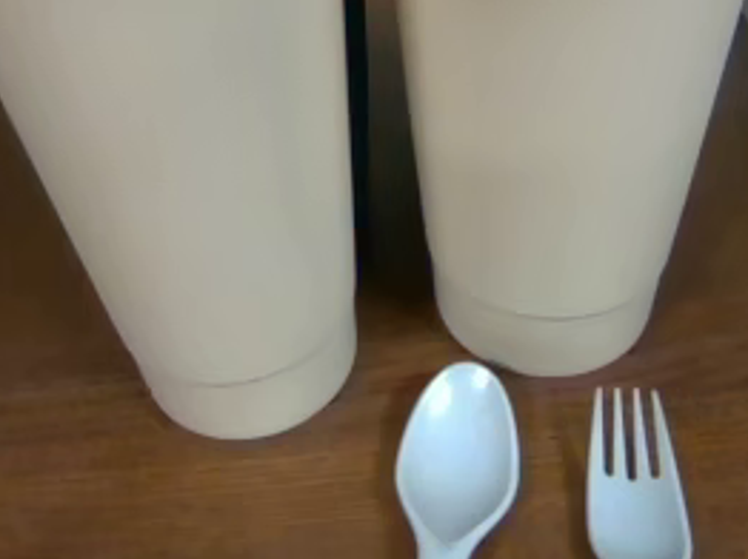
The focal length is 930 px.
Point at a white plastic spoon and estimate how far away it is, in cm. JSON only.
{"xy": [458, 454], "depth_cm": 25.7}
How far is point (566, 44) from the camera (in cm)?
19.7
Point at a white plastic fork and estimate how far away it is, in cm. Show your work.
Pixel: (635, 500)
Edge pixels: (592, 536), (689, 536)
Apparent size = 689 − 592 = 97 px
Physical size ≈ 2.4 cm
Depth = focal length × physical size / apparent size = 930 × 2.4 / 97 = 23.0 cm
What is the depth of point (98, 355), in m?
0.31
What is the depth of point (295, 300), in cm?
24.3
